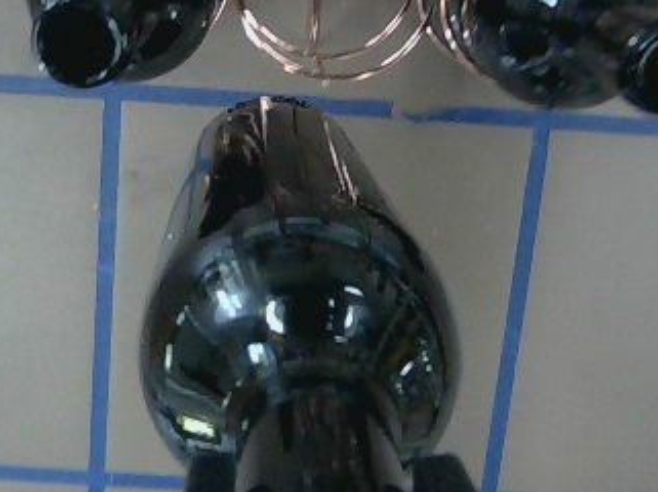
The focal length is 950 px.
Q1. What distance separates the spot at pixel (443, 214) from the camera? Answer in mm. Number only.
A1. 550

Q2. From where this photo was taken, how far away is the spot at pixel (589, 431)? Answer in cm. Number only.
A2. 60.1

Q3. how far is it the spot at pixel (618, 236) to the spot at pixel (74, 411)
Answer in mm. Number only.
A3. 333

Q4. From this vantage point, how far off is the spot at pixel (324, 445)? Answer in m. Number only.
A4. 0.159

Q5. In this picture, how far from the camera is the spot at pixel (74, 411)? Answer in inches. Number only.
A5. 22.4

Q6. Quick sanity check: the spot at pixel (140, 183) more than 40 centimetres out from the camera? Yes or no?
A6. Yes

